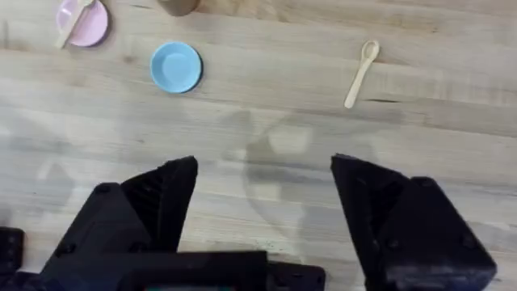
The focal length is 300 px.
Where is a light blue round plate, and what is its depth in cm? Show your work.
Location: (176, 67)
Edges: (151, 67), (201, 67)
Size in the image = 201 - 151 = 50 px
Physical size ≈ 7.8 cm
Distance from the camera = focal length · physical size / size in the image = 300 · 7.8 / 50 = 46.8 cm
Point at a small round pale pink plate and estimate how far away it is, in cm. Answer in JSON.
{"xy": [90, 29], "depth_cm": 46.0}
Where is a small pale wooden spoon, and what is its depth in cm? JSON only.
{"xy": [69, 29], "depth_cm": 45.9}
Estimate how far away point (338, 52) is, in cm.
46.1
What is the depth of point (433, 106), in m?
0.46
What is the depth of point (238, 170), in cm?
47.4
